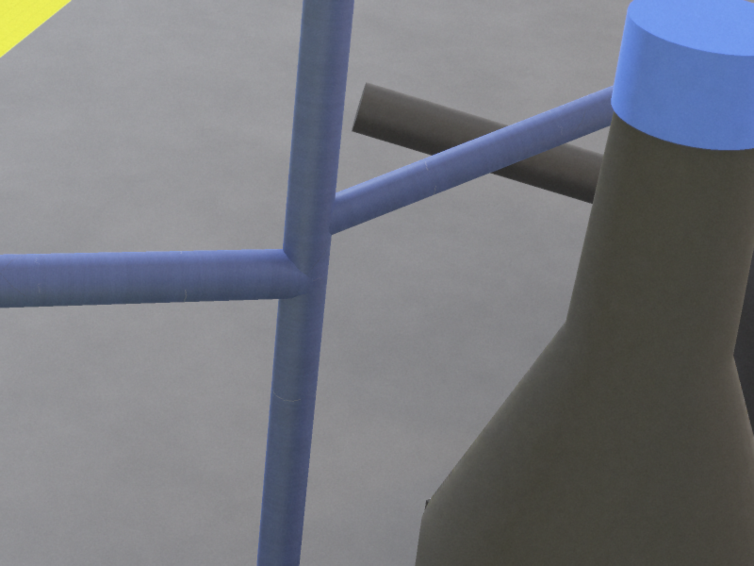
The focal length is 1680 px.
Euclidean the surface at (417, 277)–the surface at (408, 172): 42.5 cm
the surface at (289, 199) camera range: 39.1 cm
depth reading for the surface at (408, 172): 39.8 cm
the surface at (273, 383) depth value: 41.6 cm
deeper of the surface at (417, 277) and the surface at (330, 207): the surface at (417, 277)
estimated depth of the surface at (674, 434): 30.5 cm
